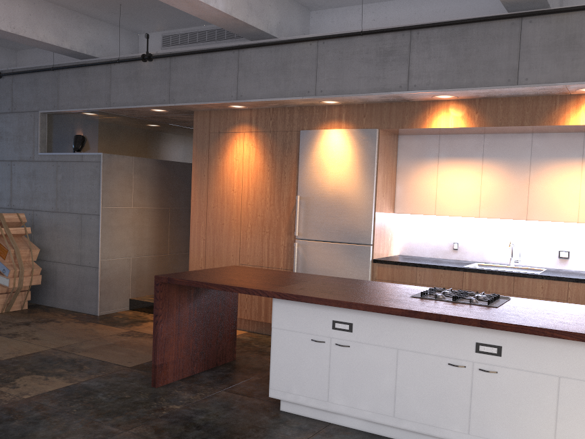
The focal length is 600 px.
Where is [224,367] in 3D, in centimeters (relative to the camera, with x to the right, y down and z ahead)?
(-66, 143, 576)

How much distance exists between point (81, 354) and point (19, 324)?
67.4 inches

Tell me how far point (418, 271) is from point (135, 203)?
4217 mm

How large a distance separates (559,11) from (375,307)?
2.97m

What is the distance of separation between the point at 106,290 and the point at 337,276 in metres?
3.34

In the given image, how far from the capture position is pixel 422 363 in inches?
157

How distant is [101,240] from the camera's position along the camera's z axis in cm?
791

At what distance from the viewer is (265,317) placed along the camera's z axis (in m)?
7.15

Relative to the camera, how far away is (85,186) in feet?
26.3

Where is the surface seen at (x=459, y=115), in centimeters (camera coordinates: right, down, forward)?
(166, -103, 596)

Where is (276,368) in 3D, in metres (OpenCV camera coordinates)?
(-0.12, 1.15, 4.58)

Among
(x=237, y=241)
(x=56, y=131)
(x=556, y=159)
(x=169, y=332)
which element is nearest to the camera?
(x=169, y=332)

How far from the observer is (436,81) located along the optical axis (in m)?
5.57

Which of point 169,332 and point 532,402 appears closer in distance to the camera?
point 532,402

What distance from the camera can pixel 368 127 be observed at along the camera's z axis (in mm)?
6459

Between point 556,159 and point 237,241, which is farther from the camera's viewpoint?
point 237,241

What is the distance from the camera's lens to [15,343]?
634 centimetres

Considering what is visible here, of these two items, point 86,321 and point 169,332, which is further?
point 86,321

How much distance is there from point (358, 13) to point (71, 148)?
168 inches

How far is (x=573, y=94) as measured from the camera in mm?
5428

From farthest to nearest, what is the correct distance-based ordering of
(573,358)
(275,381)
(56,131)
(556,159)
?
(56,131), (556,159), (275,381), (573,358)

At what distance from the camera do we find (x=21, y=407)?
14.7 ft

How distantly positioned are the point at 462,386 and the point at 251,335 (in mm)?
3668
